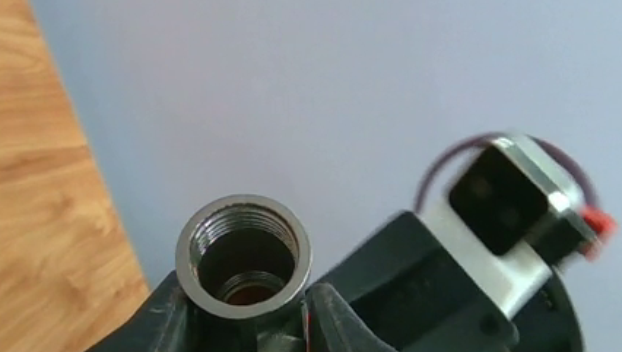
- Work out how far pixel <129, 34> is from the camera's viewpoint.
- Somewhere near 82.2 cm.
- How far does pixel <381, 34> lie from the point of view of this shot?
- 78.8 cm from the camera.
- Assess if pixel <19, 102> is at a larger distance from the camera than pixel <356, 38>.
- no
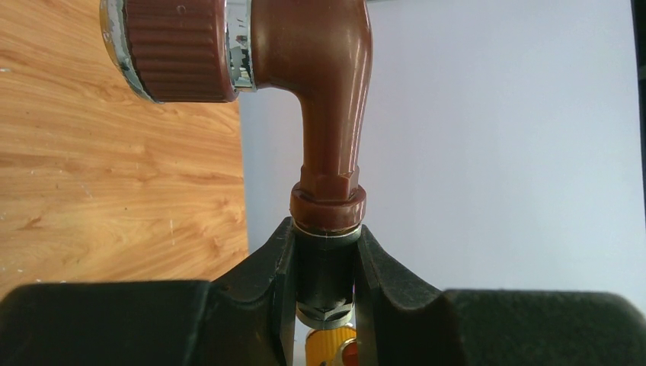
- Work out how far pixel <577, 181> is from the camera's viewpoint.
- Somewhere near 76.7 cm.
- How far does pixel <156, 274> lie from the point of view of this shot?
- 49.3 cm from the camera.
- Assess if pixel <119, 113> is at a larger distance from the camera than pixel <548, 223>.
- no
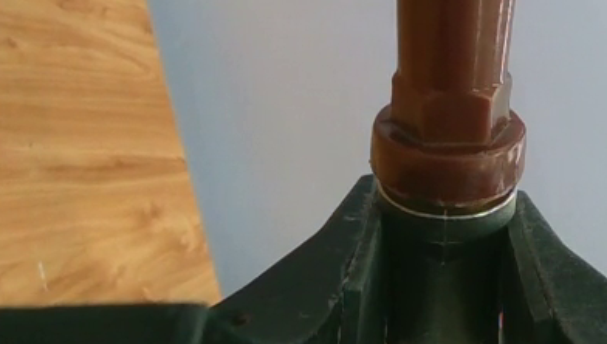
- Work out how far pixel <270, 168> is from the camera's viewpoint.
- Somewhere near 92.5 cm.
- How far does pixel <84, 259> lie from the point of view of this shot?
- 64.1 cm from the camera.
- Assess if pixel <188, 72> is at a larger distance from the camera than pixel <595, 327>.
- yes
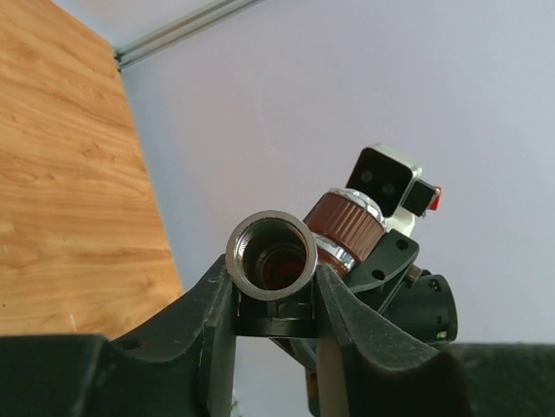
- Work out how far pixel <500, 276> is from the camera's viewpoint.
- Somewhere near 71.7 cm.
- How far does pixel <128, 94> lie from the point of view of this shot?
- 93.4 cm from the camera.
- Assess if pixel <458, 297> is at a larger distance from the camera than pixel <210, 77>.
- no
